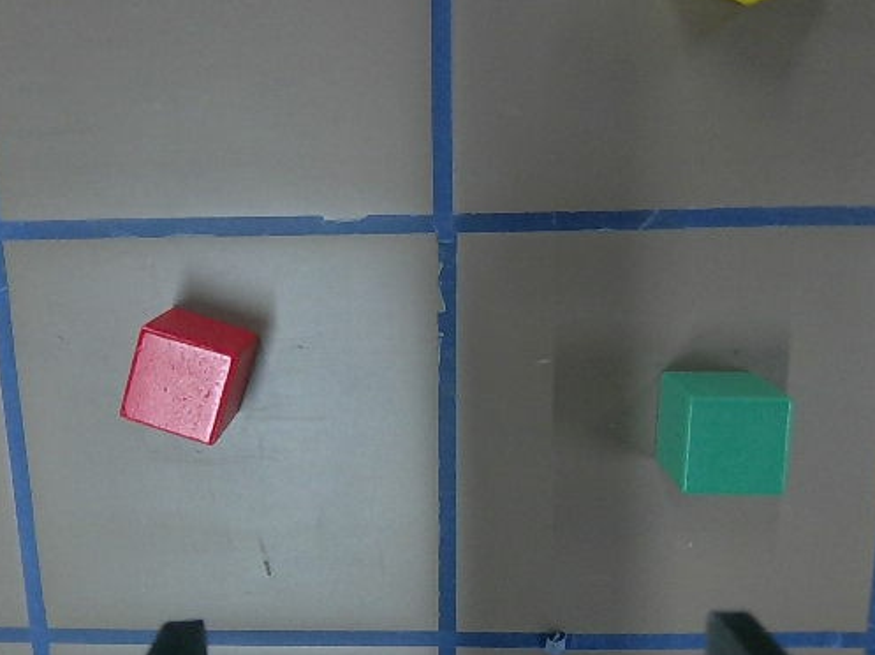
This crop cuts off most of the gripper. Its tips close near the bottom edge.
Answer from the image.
Sideways and up-down adjustment to point the claw at the red block?
(1) left 107 mm and up 20 mm
(2) right 107 mm and up 20 mm
Answer:
(1)
What's the forward offset of the red block from the fingertips along the tool axis?
(1) 513 mm
(2) 1126 mm
(3) 233 mm
Answer:
(3)
